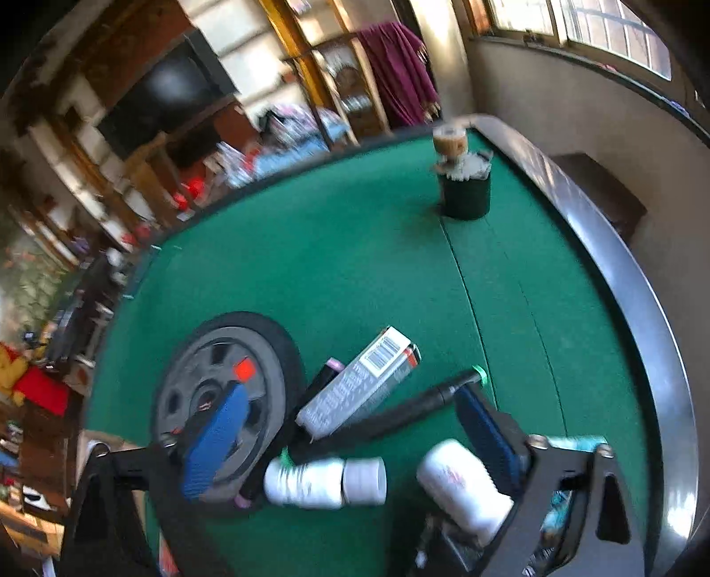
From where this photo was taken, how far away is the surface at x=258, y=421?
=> 21.9 centimeters
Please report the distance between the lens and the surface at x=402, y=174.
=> 34.5 centimeters
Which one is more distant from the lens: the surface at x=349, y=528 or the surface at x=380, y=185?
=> the surface at x=380, y=185
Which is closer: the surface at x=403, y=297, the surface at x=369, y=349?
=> the surface at x=369, y=349
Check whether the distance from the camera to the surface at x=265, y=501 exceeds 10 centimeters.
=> yes
